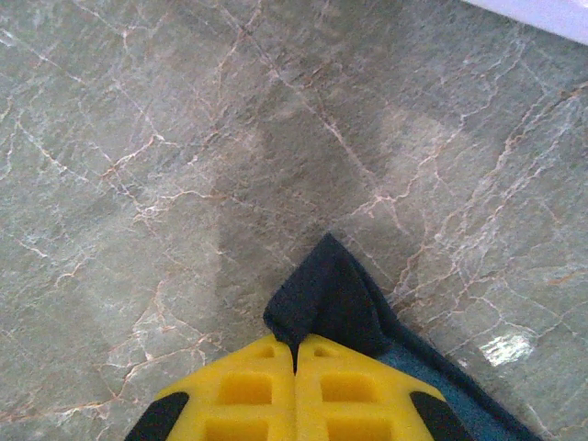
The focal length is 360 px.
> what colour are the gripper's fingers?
they're yellow.
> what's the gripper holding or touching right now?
a piece of dark blue cloth
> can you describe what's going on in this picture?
a gripper with two yellow fingers is at the bottom of the view, right at a piece of dark fabric lying on a grey, marble-look surface with pale veins. part of something pale and smooth-edged pokes in at the top right corner.
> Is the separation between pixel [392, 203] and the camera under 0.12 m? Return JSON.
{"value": true}
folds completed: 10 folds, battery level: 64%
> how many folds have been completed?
10 folds
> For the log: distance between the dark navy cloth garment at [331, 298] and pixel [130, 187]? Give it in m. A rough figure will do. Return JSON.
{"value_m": 0.06}
